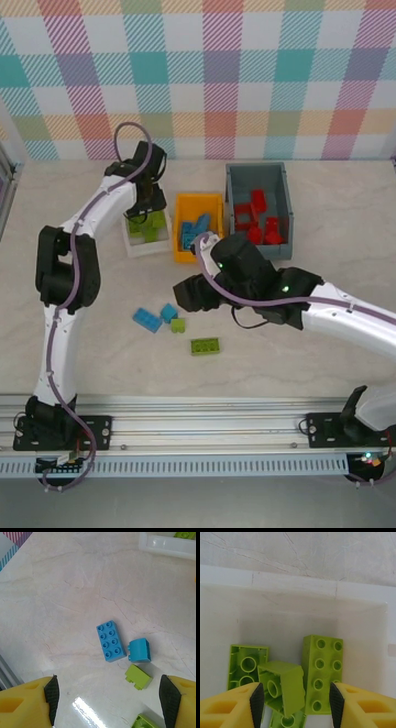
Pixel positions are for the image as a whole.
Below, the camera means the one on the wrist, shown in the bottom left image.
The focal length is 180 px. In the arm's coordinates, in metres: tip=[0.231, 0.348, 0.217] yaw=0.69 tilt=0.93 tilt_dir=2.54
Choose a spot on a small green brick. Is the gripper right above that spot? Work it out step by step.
Small green brick: pixel (138, 676)
Going straight down, the gripper lands at: (156, 694)
Offset right in the image ~ -0.019 m
Offset up in the image ~ 0.022 m
Image right, in the arm's axes = (cos(yaw), sin(yaw)) = (cos(0.69), sin(0.69)) = (0.771, 0.637)
Image up, in the arm's axes = (-sin(yaw), cos(yaw)) = (-0.637, 0.771)
Move = offset right * image right + offset up * image up = -0.019 * (0.771, 0.637) + 0.022 * (-0.637, 0.771) = (-0.029, 0.005) m
New position = tip + move = (0.231, 0.348) + (-0.029, 0.005) = (0.202, 0.353) m
Distance to move = sqrt((-0.029)**2 + 0.005**2) = 0.029 m
Lined up (within 0.02 m)? 0.029 >= 0.02, so no
